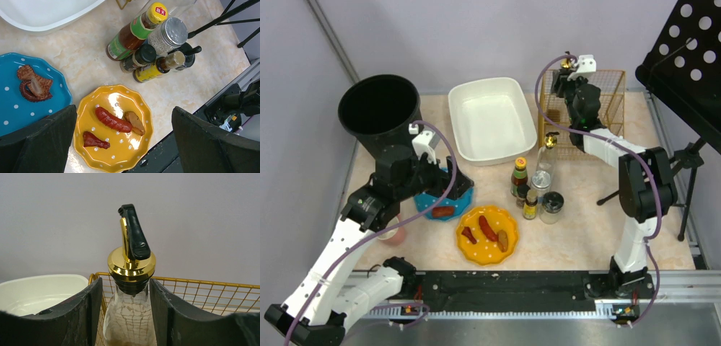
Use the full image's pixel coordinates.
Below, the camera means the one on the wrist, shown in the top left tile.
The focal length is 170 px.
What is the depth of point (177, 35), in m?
0.326
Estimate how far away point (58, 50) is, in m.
0.379
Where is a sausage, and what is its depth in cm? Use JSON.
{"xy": [112, 120], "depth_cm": 36.5}
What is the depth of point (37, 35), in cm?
35.6
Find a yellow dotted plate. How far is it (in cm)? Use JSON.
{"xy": [119, 151], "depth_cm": 39.1}
